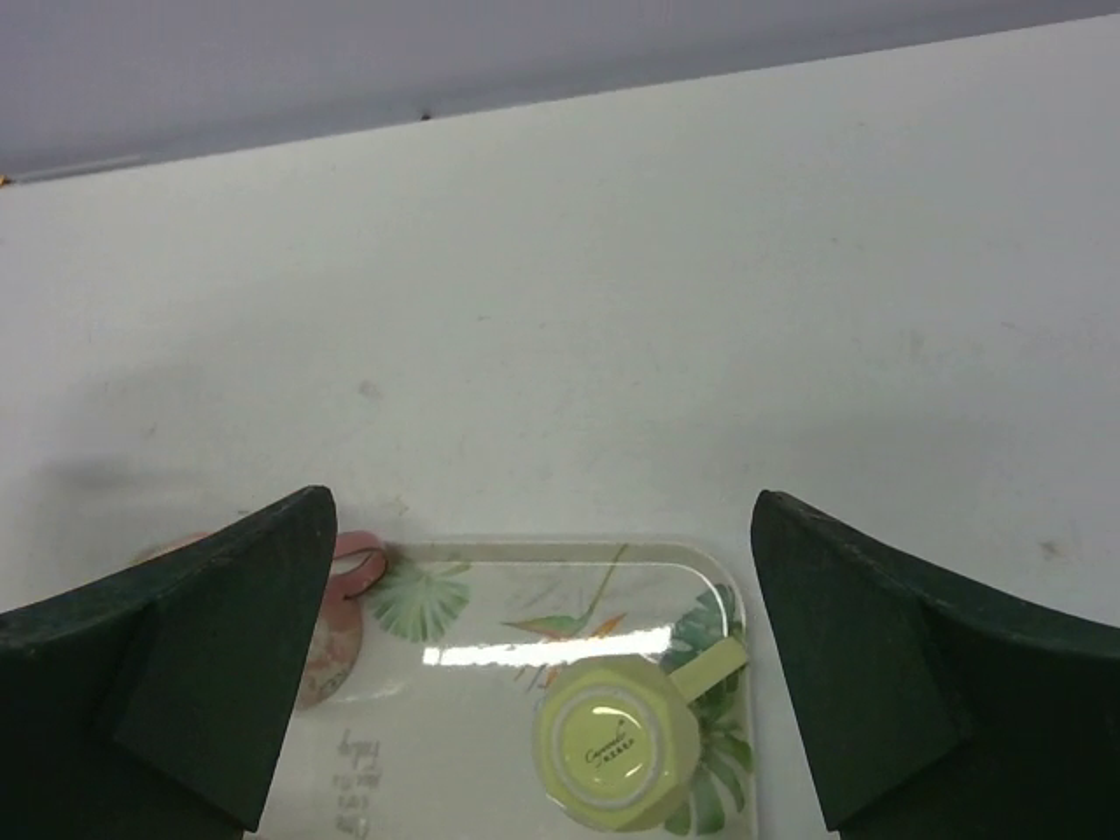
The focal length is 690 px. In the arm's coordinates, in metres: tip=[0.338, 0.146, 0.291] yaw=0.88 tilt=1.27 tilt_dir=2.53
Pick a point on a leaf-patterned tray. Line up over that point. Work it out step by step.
Leaf-patterned tray: at (413, 753)
Spot straight below the gripper: (673, 630)
Error right in the image ≈ -0.158 m
Error up in the image ≈ -0.070 m
Image right, in the arm's axes = (cos(yaw), sin(yaw)) = (cos(0.88), sin(0.88)) = (0.637, 0.771)
Image up, in the arm's axes = (-sin(yaw), cos(yaw)) = (-0.771, 0.637)
Move = error right × image right + error up × image up = -0.158 × (0.637, 0.771) + (-0.070) × (-0.771, 0.637) = (-0.047, -0.166) m
Goal = tip + move = (0.338, 0.146) + (-0.047, -0.166) = (0.291, -0.020) m
Length of the move = √((-0.047)² + (-0.166)²) = 0.173 m
Already lined up (within 0.02 m)? 0.173 ≥ 0.02, so no
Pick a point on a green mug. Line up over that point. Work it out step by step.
Green mug: at (616, 730)
Spot straight below the gripper: (673, 630)
Error right in the image ≈ -0.016 m
Error up in the image ≈ -0.052 m
Image right, in the arm's axes = (cos(yaw), sin(yaw)) = (cos(0.88), sin(0.88)) = (0.637, 0.771)
Image up, in the arm's axes = (-sin(yaw), cos(yaw)) = (-0.771, 0.637)
Move = error right × image right + error up × image up = -0.016 × (0.637, 0.771) + (-0.052) × (-0.771, 0.637) = (0.030, -0.045) m
Goal = tip + move = (0.338, 0.146) + (0.030, -0.045) = (0.368, 0.101) m
Length of the move = √(0.030² + (-0.045)²) = 0.054 m
Already lined up (within 0.02 m)? 0.054 ≥ 0.02, so no
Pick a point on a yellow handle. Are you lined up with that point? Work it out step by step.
Yellow handle: at (725, 657)
Spot straight below the gripper: (673, 630)
Error right in the image ≈ 0.030 m
Error up in the image ≈ -0.019 m
Image right, in the arm's axes = (cos(yaw), sin(yaw)) = (cos(0.88), sin(0.88)) = (0.637, 0.771)
Image up, in the arm's axes = (-sin(yaw), cos(yaw)) = (-0.771, 0.637)
Move = error right × image right + error up × image up = 0.030 × (0.637, 0.771) + (-0.019) × (-0.771, 0.637) = (0.034, 0.011) m
Goal = tip + move = (0.338, 0.146) + (0.034, 0.011) = (0.372, 0.157) m
Length of the move = √(0.034² + 0.011²) = 0.036 m
Lined up (within 0.02 m)? 0.036 ≥ 0.02, so no
